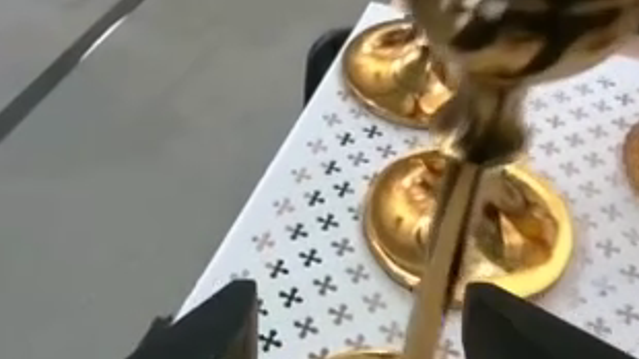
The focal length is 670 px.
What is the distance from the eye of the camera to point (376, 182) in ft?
0.75

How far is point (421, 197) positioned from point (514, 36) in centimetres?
14.8

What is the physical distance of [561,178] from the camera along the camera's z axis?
239 millimetres

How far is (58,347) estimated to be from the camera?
127.6cm

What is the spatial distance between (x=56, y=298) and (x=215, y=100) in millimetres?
687

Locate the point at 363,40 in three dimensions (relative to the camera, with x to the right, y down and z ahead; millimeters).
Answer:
(18, -57, 277)

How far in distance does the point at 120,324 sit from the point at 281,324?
120.7 cm

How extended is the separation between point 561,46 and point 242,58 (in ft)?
6.22

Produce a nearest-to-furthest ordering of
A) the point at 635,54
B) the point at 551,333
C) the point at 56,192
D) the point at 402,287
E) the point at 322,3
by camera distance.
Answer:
the point at 551,333
the point at 402,287
the point at 635,54
the point at 56,192
the point at 322,3

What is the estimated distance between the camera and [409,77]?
0.26m

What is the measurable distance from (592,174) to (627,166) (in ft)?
0.04

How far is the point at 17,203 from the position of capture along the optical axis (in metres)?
1.53

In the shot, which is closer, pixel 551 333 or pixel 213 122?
pixel 551 333

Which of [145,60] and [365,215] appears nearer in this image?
[365,215]

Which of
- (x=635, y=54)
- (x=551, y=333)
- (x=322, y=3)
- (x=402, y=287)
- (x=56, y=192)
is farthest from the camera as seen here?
(x=322, y=3)

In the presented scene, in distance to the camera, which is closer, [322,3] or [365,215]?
[365,215]

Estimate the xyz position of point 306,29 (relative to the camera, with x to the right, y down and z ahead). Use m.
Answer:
(-0.042, -0.451, 2.028)

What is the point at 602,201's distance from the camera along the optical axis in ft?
0.76

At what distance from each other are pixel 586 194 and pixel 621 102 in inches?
2.33

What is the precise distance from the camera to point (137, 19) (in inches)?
81.17

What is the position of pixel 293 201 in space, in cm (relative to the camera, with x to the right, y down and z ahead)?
(-0.9, 0.7, 22.7)

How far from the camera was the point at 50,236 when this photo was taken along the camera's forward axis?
1.46 metres

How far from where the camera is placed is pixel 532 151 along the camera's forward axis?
24.9cm
